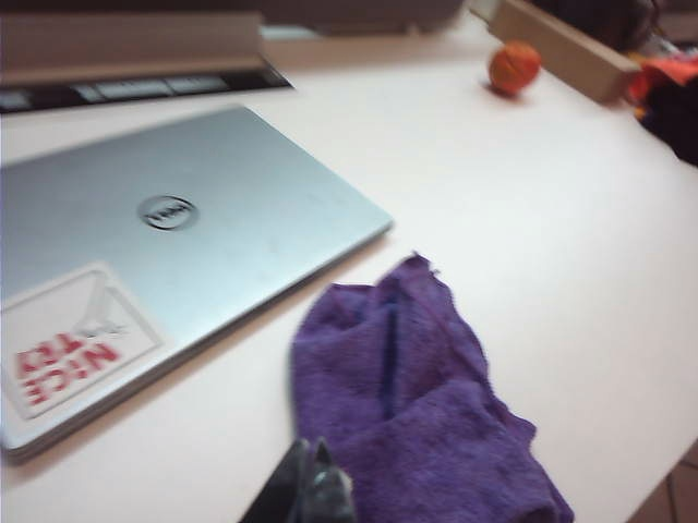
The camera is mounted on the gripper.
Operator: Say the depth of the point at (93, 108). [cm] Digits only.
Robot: 51.7
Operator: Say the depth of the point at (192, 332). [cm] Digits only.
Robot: 32.4
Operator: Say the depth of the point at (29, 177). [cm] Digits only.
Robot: 39.2
